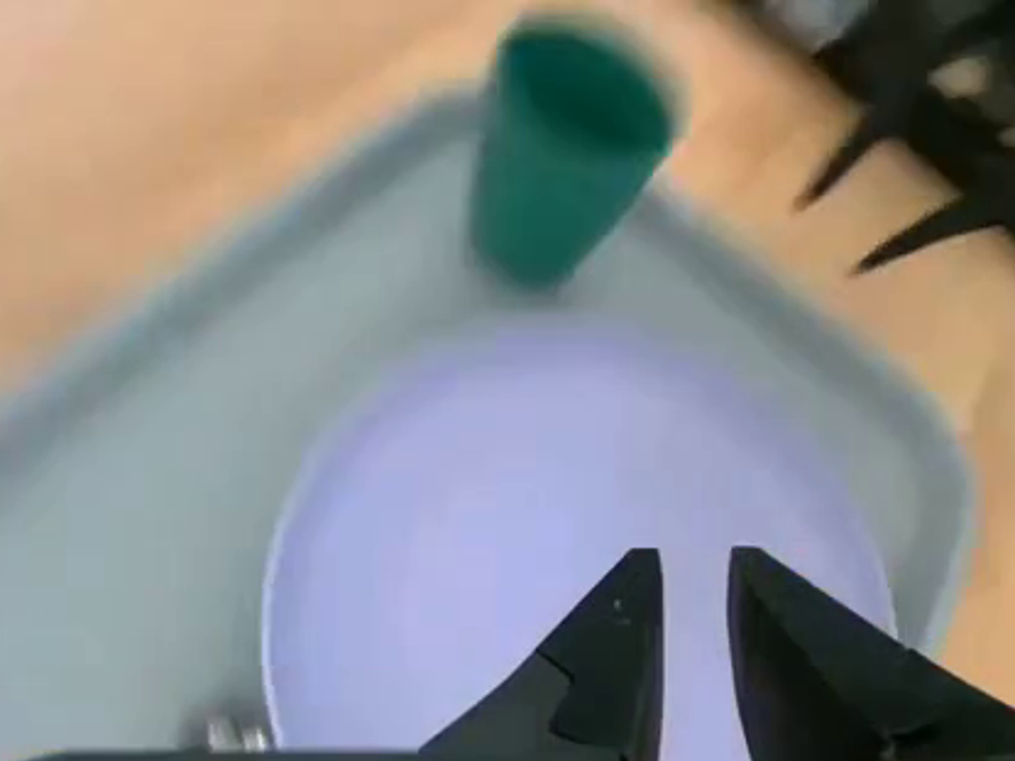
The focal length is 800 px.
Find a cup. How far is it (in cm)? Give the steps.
Pixel: (578, 111)
Opposite edges: (485, 103), (631, 201)
Size in pixels = sqrt((631 - 485)**2 + (201 - 103)**2) = 176 px
Actual size ~ 6.8 cm
Distance = focal length * actual size / size in pixels = 800 * 6.8 / 176 = 30.9 cm
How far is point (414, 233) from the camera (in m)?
0.37
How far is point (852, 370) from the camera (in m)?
0.43
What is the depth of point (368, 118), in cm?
39.1
